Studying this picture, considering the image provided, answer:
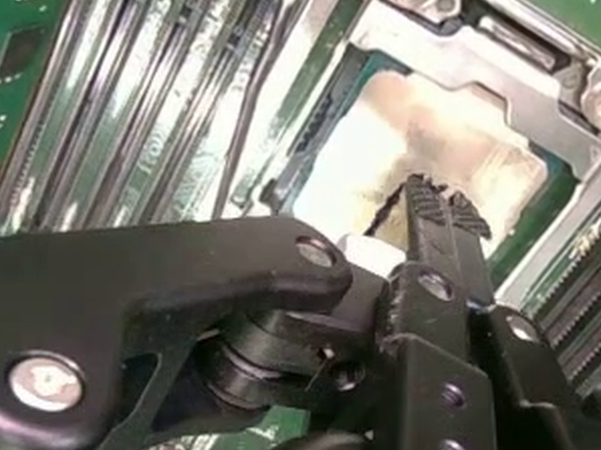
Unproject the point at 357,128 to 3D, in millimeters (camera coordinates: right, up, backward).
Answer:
(12, 19, -162)

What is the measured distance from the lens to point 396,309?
0.110 meters

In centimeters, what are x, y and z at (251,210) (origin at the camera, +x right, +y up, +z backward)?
(-1.0, 0.3, -17.5)

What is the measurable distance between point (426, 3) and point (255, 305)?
0.253 ft

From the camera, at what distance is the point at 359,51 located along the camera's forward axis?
0.517 ft

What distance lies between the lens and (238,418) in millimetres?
107

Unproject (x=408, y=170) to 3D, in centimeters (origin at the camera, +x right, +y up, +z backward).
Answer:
(2.2, 1.1, -16.5)

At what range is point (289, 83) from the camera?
164mm

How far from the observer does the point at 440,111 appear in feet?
0.521

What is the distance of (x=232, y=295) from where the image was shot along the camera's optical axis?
0.098 m

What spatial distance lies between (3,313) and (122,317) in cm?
1.2

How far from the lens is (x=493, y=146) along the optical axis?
161 mm

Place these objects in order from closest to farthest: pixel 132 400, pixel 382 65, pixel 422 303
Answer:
pixel 132 400 < pixel 422 303 < pixel 382 65

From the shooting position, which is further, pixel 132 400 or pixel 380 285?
pixel 380 285

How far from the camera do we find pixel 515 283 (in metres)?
0.179

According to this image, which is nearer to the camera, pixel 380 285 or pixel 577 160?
pixel 380 285

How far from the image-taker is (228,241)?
10.7cm

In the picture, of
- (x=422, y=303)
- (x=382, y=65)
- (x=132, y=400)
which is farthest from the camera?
(x=382, y=65)

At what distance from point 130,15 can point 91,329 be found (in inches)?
3.79

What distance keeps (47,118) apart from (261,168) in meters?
0.045

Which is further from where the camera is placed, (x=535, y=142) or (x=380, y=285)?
(x=535, y=142)

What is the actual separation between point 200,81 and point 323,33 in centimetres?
2.7

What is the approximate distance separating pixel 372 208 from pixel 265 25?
0.140ft
